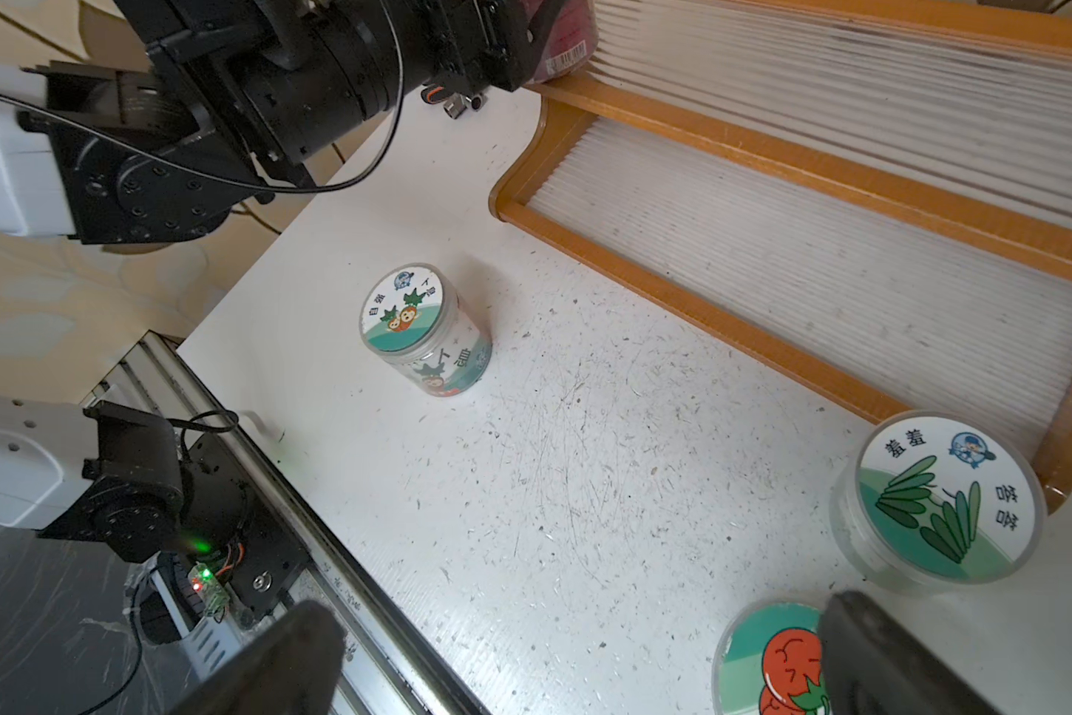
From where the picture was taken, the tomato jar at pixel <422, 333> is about 394mm away.
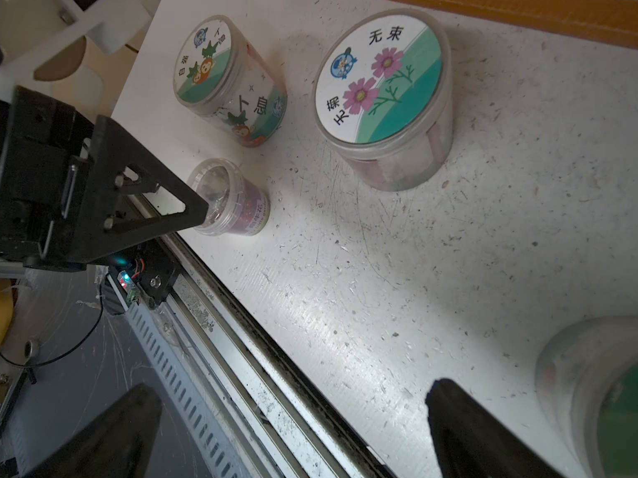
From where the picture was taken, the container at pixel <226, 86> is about 249mm away.
